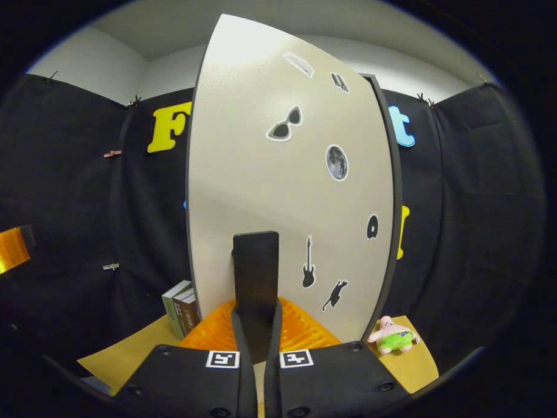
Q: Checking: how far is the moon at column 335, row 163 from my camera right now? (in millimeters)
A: Roughly 190 mm.
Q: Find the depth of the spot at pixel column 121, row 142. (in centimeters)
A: It's 56.8 cm away.
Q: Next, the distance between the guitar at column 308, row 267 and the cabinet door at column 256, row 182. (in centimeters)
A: Close to 10.0 cm.
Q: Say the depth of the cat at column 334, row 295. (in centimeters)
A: The depth is 19.8 cm.
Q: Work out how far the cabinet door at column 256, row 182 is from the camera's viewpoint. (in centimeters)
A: Its depth is about 14.1 cm.
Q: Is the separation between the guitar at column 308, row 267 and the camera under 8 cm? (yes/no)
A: No
